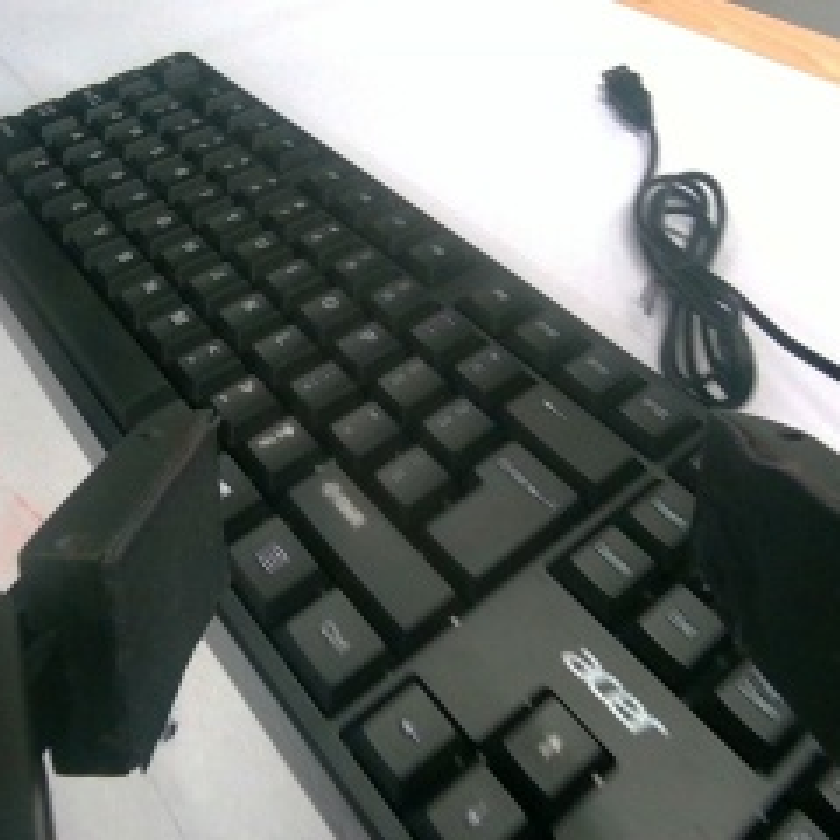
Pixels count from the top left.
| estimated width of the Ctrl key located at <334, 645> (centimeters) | 1.7 |
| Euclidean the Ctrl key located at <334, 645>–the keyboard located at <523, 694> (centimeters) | 3.9 |
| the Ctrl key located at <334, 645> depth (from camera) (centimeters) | 15.6 |
